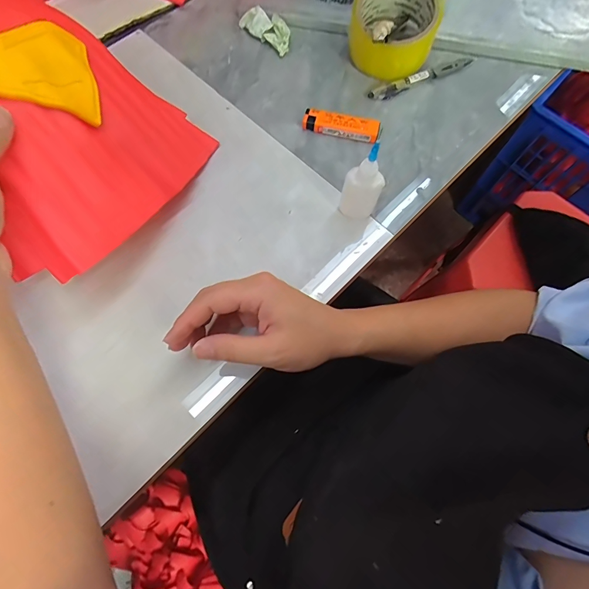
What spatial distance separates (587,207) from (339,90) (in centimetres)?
88.3

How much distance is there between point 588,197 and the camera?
908 mm

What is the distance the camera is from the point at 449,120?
0.392m

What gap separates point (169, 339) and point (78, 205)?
12.3cm

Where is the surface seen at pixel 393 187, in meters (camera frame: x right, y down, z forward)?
(0.101, -0.110, 0.362)

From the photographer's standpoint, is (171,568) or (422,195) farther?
(171,568)

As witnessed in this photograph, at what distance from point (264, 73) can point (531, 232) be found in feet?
1.774

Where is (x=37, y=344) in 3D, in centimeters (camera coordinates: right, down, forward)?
(-21.1, 4.1, 29.0)

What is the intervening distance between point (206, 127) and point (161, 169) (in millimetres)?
97

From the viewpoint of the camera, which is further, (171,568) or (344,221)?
(171,568)

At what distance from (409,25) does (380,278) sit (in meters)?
0.775

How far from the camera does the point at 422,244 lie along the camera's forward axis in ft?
3.931

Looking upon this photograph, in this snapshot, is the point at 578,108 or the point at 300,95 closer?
the point at 300,95

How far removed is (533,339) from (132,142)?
33.8 cm

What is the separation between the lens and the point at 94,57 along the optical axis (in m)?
0.293

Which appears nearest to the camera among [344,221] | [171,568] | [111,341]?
[111,341]

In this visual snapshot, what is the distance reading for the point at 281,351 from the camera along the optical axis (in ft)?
0.784

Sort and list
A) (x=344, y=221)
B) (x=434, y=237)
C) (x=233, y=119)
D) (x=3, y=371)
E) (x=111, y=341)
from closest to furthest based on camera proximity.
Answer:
(x=3, y=371), (x=111, y=341), (x=344, y=221), (x=233, y=119), (x=434, y=237)

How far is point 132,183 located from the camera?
0.298 meters

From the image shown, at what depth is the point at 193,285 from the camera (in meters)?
0.321

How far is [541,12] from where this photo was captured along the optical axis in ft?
1.451

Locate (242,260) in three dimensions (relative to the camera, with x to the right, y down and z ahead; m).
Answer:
(-0.048, -0.032, 0.325)

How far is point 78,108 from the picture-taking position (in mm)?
269
